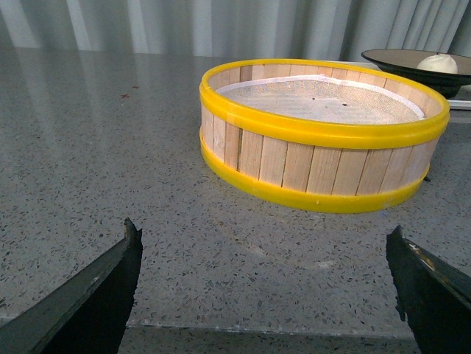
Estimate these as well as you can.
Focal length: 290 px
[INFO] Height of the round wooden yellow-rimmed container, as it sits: 6.5 cm
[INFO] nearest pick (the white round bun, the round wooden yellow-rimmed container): the round wooden yellow-rimmed container
